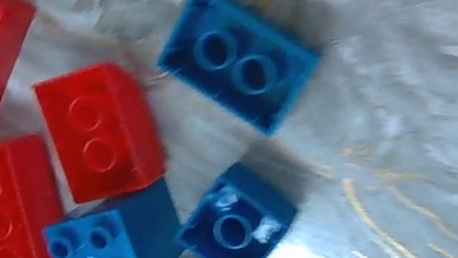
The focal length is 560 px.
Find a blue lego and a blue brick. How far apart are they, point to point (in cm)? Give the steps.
Blue lego: pixel (223, 50), depth ≈ 19.4 cm
Blue brick: pixel (112, 251), depth ≈ 19.5 cm
Difference across the image ≈ 8.0 cm
Depth difference = 19.5 - 19.4 = 0.1 cm
Distance = sqrt(difference across the image^2 + depth difference^2) = sqrt(8.0^2 + 0.1^2) = 8.0 cm
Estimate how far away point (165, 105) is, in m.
0.222
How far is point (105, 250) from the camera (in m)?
0.191
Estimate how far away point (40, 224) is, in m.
0.224
